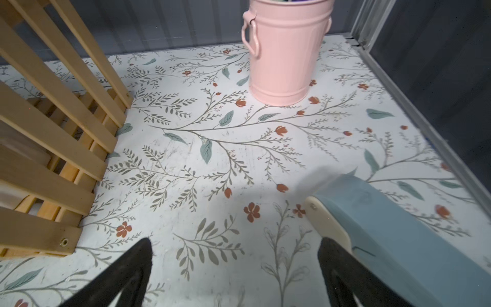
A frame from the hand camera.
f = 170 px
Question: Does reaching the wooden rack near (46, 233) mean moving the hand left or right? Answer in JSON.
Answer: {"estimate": "left"}

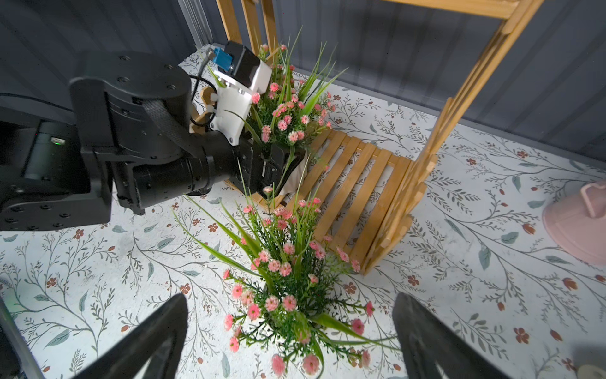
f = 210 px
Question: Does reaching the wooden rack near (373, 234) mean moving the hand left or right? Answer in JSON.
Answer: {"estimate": "right"}

